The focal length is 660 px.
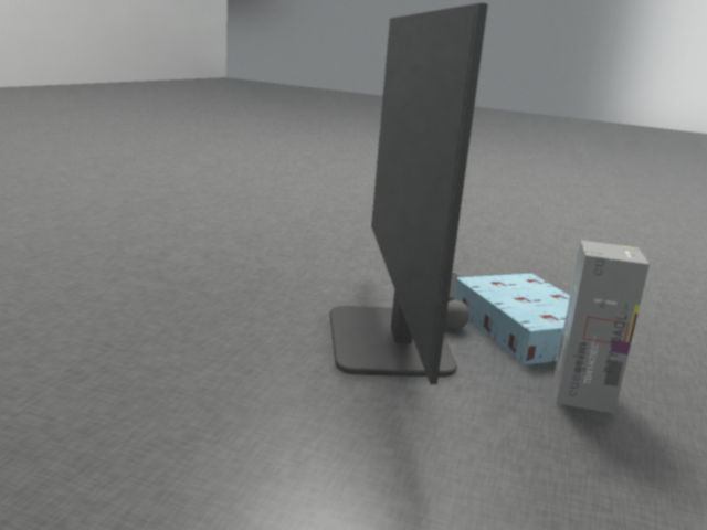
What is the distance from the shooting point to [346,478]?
0.677 meters

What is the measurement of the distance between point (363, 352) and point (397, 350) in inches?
1.95

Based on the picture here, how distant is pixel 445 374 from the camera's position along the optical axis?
0.896m

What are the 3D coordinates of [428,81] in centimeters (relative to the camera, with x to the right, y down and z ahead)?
(8.7, -21.4, 76.6)

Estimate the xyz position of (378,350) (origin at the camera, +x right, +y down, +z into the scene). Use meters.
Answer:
(0.035, 0.121, 0.939)

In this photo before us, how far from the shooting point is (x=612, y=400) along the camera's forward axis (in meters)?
0.832

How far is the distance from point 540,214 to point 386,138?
0.906 meters

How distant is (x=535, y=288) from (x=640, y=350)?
0.624ft

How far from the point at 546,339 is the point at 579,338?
0.433 ft

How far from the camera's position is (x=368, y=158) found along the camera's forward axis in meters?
2.515

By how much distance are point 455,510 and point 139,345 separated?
501mm

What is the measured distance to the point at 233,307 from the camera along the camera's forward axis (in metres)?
1.071

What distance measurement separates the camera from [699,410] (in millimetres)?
863

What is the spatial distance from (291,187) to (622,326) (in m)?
1.282

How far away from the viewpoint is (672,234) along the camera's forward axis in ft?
5.793

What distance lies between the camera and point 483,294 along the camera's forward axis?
41.69 inches

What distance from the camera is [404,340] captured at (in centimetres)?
96.5

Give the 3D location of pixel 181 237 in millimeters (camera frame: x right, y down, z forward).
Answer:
(-358, -56, 1396)
